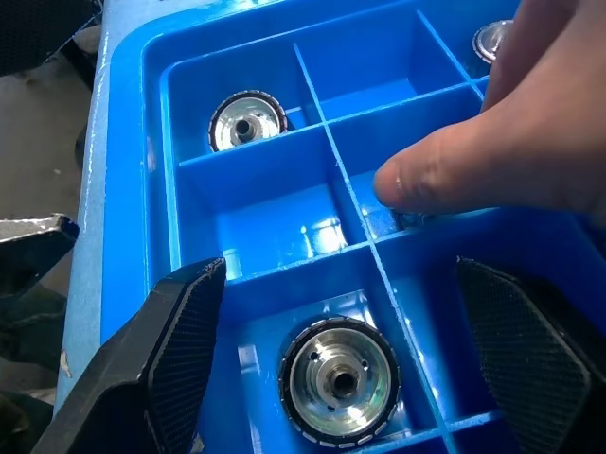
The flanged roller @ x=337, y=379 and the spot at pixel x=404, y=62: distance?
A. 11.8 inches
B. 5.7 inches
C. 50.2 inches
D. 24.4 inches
B
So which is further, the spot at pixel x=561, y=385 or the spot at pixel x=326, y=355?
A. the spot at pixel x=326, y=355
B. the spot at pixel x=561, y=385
A
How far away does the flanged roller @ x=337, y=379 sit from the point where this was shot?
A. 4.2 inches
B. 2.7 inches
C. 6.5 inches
A
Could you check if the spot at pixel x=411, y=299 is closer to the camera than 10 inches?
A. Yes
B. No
A
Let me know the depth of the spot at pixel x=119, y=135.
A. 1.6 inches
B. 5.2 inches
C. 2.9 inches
B
